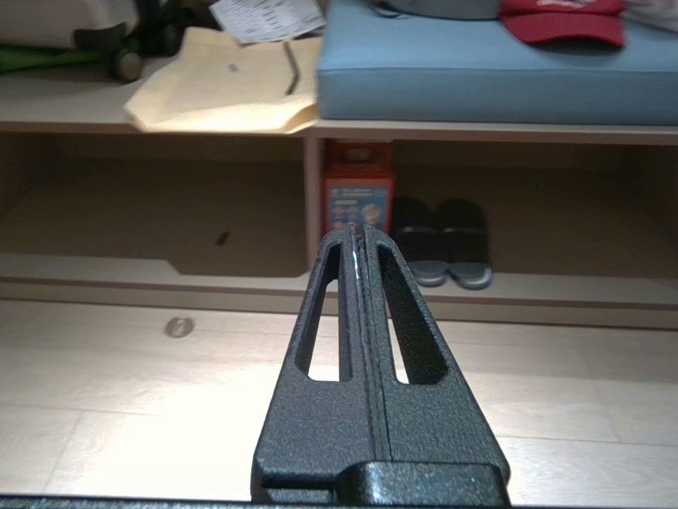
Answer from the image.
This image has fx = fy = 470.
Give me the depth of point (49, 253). 102 cm, roughly.
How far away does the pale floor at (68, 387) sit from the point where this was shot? Approximately 85 cm.
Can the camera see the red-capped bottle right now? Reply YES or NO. NO.
